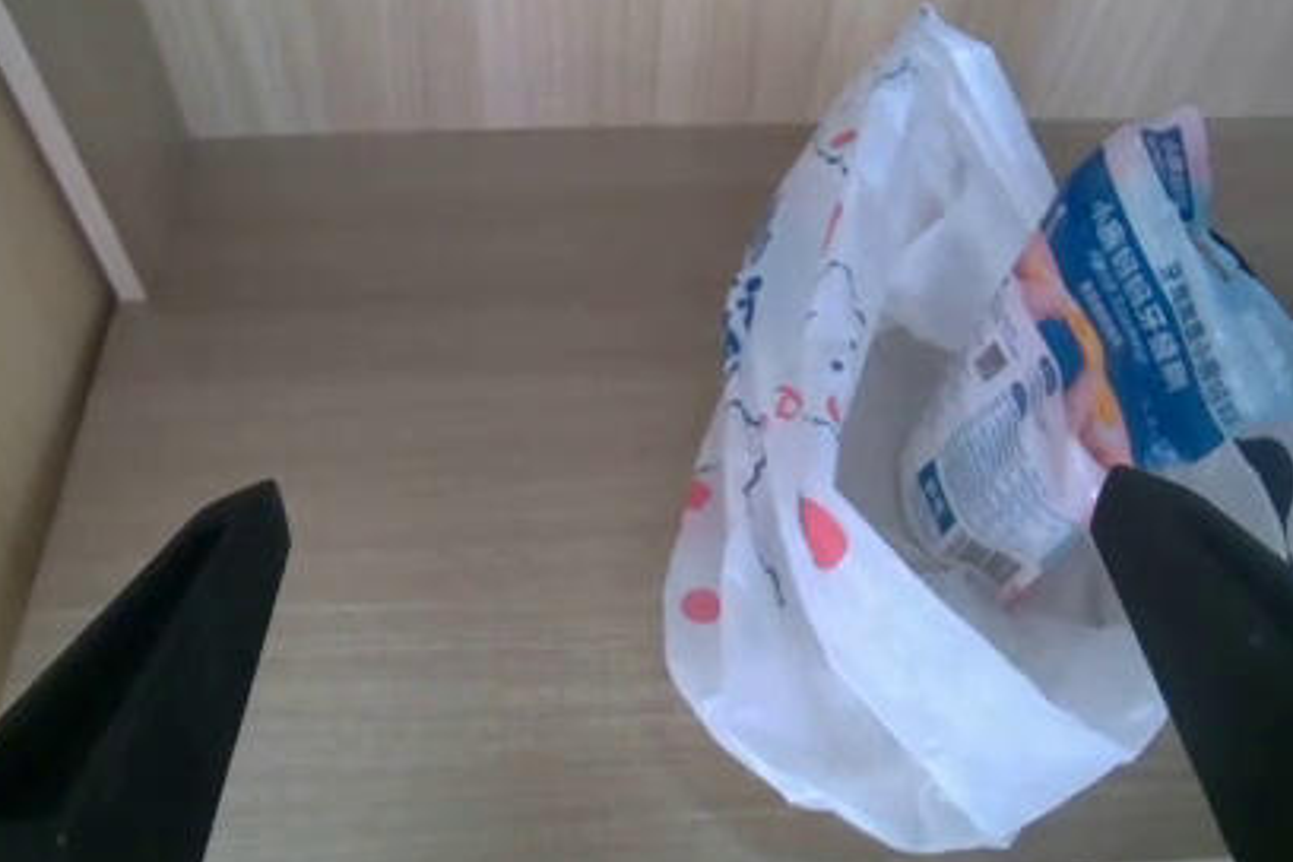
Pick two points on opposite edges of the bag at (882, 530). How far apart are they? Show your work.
Actual size ≈ 28.2 cm
Endpoints: (802, 153), (950, 847)
Apparent size = √((950 − 802)² + (847 − 153)²) = 710 px
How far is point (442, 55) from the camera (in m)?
0.574
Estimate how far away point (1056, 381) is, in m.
0.384
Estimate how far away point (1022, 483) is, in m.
0.396
